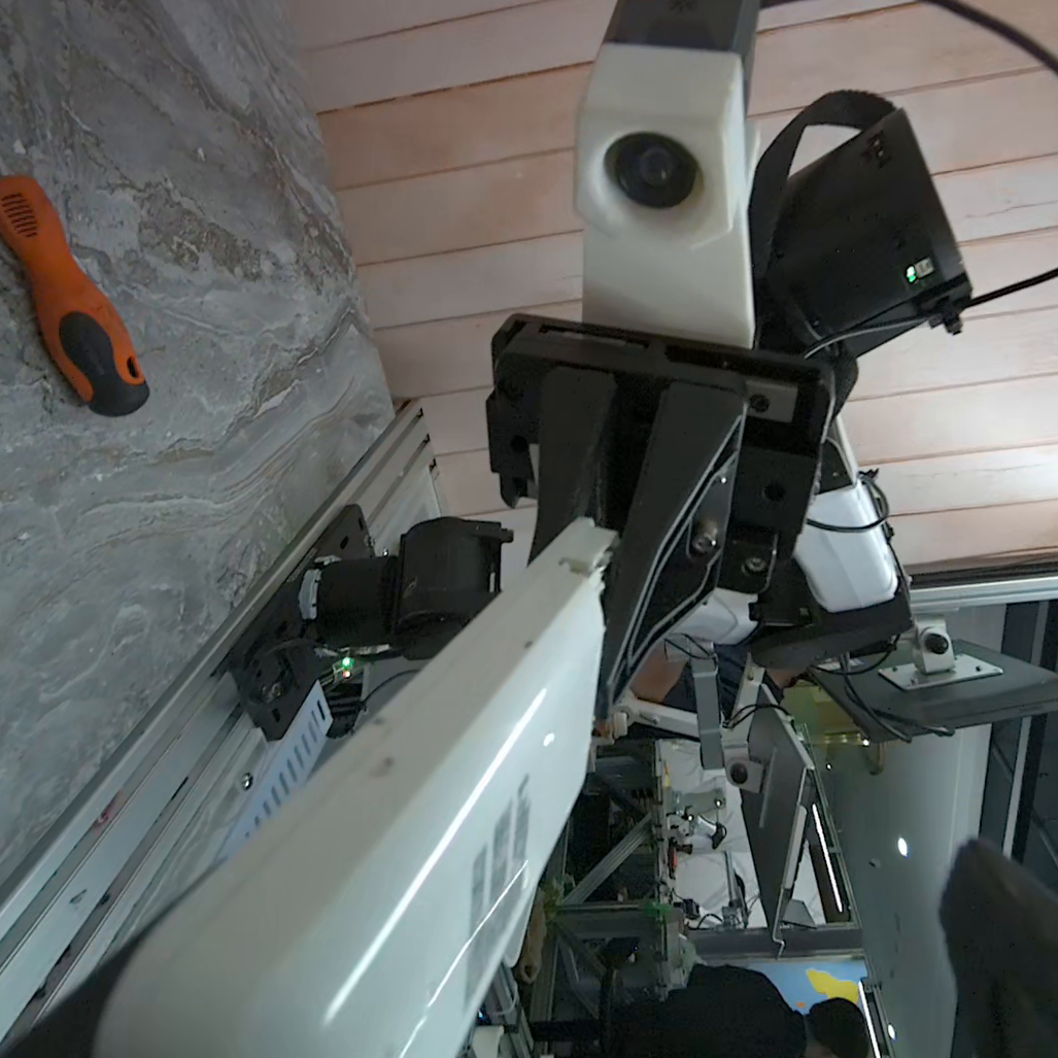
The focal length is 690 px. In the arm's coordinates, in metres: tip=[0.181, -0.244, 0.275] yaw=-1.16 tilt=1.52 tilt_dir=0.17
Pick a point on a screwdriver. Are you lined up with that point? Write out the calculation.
Screwdriver: pixel (83, 332)
Where the gripper would land if lowered vertically: (512, 897)
Error right in the picture: about 0.009 m, ignoring height (the point only appears left of the landing spot because of the viewpoint)
Error up in the picture: about 0.244 m
Picture right, in the arm's axes = (cos(yaw), sin(yaw)) = (cos(-1.16), sin(-1.16)) = (0.399, -0.917)
Picture up, in the arm's axes = (-sin(yaw), cos(yaw)) = (0.917, 0.399)
Move = error right * picture right + error up * picture up = 0.009 * (0.399, -0.917) + 0.244 * (0.917, 0.399) = (0.227, 0.089) m
Goal = tip + move = (0.181, -0.244) + (0.227, 0.089) = (0.408, -0.155) m
Distance to move = sqrt(0.227^2 + 0.089^2) = 0.244 m
Lined up (within 0.02 m)? 0.244 >= 0.02, so no
